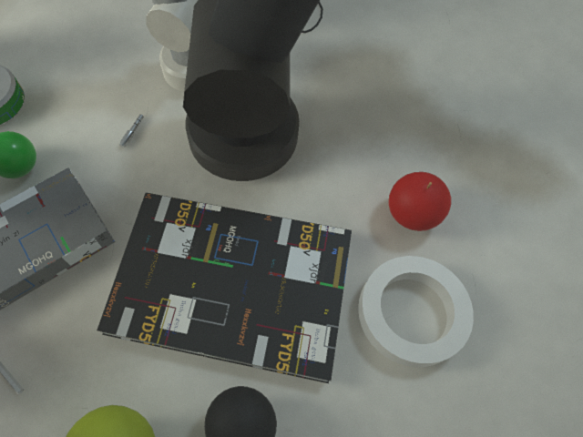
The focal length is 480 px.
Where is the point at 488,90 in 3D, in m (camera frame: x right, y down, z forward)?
(0.266, -0.173, 0.673)

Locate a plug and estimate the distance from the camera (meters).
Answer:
(130,132), 0.604 meters

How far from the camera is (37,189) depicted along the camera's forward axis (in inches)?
21.12

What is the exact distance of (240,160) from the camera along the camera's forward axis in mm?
564

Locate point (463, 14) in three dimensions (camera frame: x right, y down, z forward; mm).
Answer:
(253, -303, 735)

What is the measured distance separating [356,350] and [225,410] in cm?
15.9

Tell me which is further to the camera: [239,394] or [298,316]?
[298,316]

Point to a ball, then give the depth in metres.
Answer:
(10, 155), 0.535 metres

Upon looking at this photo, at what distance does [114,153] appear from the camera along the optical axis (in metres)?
0.600

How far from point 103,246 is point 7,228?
104mm

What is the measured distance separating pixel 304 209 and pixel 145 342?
0.235 metres

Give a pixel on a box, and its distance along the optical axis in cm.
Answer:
(10, 250), 50.3 cm

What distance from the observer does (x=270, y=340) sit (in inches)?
19.29

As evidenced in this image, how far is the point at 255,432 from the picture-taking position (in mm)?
413

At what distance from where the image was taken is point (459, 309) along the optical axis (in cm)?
51.2

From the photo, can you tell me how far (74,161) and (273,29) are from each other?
1.074 ft

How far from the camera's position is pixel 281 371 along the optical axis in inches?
19.51

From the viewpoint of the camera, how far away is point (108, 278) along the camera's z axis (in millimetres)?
529

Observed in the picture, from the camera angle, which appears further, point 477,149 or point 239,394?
point 477,149
